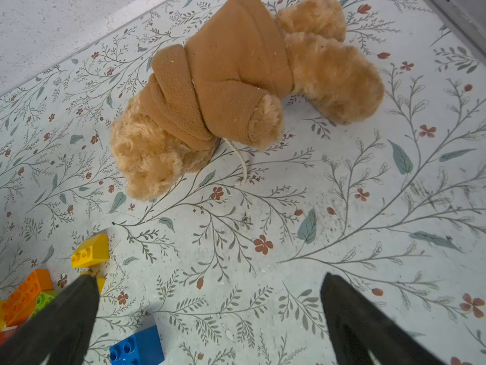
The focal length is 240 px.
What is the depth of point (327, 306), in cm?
9.8
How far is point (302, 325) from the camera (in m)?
0.216
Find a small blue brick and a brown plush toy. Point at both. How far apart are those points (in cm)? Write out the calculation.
Small blue brick: at (137, 354), depth ≈ 22.3 cm
Brown plush toy: at (254, 57), depth ≈ 21.2 cm
Difference in the image plane ≈ 27.9 cm
Depth difference = 22.3 - 21.2 = 1.1 cm
Total distance = sqrt(difference in the image plane^2 + depth difference^2) = sqrt(27.9^2 + 1.1^2) = 27.9 cm
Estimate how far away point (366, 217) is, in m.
0.227
